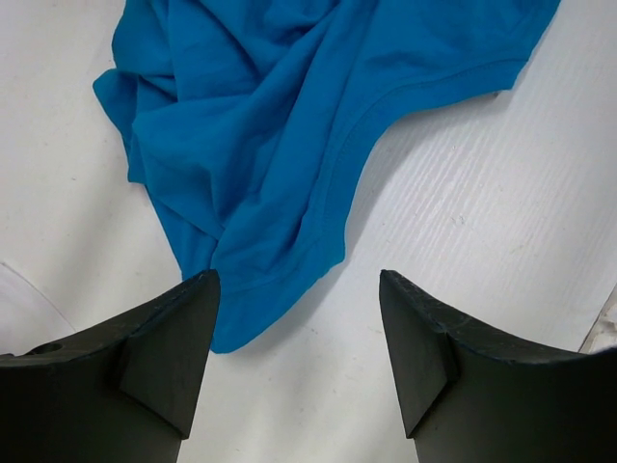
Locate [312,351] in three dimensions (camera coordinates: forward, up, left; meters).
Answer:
(0.250, -0.076, -0.001)

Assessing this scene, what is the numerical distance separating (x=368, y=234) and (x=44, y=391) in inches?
8.29

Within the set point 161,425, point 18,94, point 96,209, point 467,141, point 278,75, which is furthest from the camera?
point 18,94

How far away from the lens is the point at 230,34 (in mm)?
219

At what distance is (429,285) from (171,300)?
17.5cm

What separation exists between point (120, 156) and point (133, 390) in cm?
25.2

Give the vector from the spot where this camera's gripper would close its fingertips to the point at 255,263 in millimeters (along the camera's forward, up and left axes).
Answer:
(81, 0, 28)

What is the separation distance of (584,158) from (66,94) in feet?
1.234

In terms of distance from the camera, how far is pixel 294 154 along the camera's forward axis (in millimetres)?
217

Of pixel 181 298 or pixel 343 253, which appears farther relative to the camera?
pixel 343 253

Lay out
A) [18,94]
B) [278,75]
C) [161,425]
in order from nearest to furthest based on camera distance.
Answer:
[161,425] → [278,75] → [18,94]

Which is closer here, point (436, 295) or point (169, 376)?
point (169, 376)

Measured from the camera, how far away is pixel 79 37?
0.300 meters

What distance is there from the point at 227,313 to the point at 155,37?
173mm

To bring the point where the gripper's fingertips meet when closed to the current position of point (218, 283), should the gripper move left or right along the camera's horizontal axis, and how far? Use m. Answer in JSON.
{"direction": "left", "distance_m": 0.032}

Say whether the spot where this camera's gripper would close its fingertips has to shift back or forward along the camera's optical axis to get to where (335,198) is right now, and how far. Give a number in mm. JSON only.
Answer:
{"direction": "forward", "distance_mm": 67}

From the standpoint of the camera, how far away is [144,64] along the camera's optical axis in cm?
22.9

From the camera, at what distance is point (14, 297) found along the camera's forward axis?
29.4 cm

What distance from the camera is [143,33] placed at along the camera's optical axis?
229 millimetres

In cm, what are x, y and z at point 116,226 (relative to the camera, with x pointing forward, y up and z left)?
(28.3, 0.8, 14.7)

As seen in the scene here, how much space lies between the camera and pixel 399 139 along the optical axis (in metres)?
0.249

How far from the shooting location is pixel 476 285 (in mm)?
234

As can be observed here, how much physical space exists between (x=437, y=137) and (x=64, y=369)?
238 mm

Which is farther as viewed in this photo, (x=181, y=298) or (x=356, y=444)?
(x=356, y=444)

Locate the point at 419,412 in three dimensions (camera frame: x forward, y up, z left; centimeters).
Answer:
(9.4, -4.4, -2.7)

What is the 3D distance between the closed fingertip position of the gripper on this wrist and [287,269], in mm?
78

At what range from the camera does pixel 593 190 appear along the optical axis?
226mm
